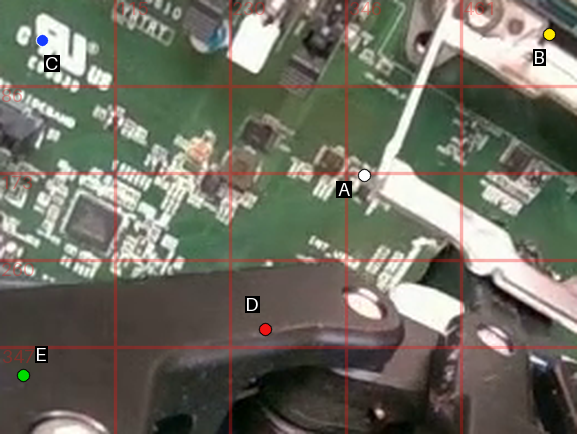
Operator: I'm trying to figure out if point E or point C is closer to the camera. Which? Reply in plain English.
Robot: That would be point E.
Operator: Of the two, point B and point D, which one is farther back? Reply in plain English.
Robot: Point B is farther.
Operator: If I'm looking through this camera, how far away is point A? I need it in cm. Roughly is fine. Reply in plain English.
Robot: It's 20 centimetres away.
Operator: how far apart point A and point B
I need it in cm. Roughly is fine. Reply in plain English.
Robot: It comes to 5 centimetres.
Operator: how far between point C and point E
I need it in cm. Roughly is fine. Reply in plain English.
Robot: Roughly 13 centimetres in a straight line.
